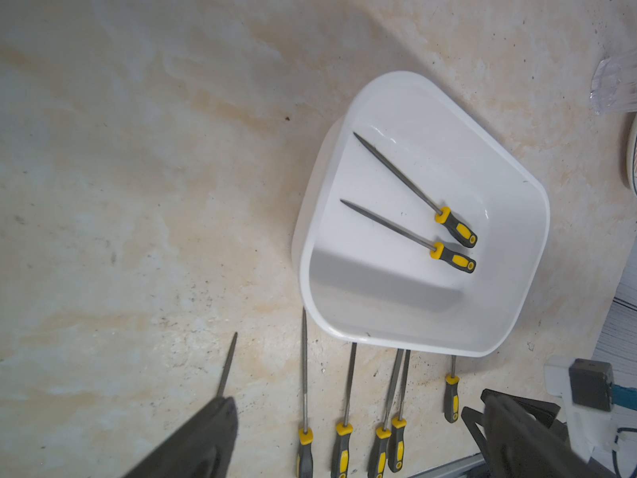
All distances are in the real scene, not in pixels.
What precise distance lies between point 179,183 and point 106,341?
0.104 metres

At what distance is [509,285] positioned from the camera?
25.5 centimetres

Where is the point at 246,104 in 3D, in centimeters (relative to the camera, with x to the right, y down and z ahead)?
(-4.6, -8.3, 18.7)

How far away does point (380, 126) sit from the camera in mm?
214

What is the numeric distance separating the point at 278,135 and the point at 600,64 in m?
0.457

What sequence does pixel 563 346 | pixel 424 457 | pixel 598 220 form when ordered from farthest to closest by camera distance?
1. pixel 563 346
2. pixel 598 220
3. pixel 424 457

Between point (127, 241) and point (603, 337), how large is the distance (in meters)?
0.837

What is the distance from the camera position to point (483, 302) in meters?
0.272

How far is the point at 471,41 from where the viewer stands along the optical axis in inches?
9.60

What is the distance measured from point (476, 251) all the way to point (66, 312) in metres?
0.350

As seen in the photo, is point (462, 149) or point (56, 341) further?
point (462, 149)

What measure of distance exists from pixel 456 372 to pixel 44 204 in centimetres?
41.3

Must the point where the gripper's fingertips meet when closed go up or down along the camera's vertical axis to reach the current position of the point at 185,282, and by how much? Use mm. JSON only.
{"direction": "up", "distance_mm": 26}

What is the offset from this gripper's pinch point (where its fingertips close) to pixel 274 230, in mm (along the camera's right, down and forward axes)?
(-43, -60, 117)

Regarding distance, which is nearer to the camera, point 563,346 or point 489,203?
point 489,203

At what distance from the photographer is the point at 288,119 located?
0.198m

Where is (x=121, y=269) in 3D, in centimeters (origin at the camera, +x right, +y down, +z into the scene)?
(-12.0, 1.8, 18.0)

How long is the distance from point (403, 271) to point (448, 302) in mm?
81

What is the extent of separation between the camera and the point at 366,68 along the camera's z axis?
212mm

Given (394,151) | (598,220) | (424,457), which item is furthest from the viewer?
(598,220)

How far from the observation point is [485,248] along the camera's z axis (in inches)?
11.22

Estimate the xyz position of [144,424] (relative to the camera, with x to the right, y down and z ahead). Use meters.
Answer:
(-0.123, 0.124, 0.202)

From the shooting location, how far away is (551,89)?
301 mm

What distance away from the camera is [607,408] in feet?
0.628

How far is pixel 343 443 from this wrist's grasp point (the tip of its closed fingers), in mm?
221

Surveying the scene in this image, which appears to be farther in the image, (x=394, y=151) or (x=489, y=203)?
(x=489, y=203)

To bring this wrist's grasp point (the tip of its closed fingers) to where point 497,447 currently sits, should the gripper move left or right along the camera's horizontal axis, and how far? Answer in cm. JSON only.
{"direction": "right", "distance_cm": 4.3}
